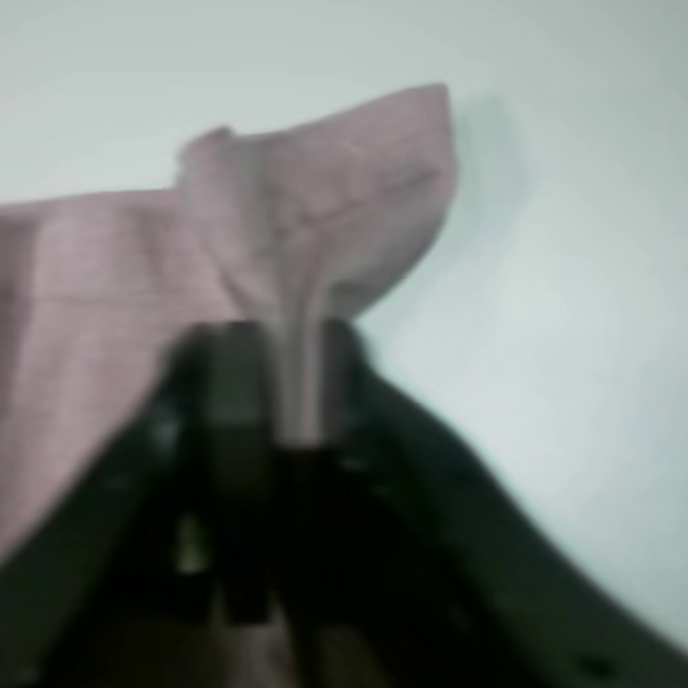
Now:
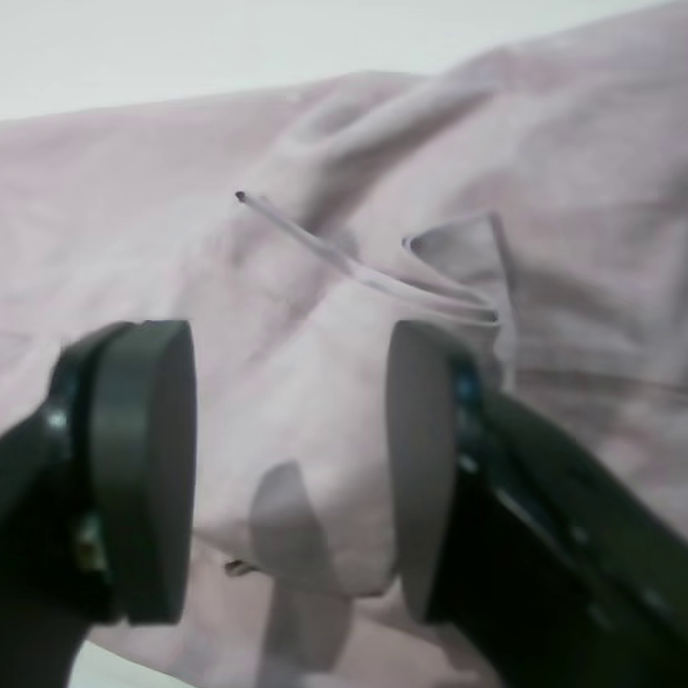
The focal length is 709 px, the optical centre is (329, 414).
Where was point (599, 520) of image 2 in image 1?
on the gripper
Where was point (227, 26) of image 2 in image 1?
out of view
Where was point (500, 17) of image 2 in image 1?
out of view
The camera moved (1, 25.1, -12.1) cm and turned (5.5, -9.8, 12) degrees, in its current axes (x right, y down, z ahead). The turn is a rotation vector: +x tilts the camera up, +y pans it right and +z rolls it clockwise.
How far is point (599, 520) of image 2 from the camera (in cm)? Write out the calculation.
Same point in image 1: it moves with the camera, so can't triangulate
Depth by eye ≈ 7.0 cm
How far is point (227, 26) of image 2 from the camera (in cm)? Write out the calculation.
Same point in image 1: out of view, so can't triangulate
Depth by eye ≈ 23.8 cm
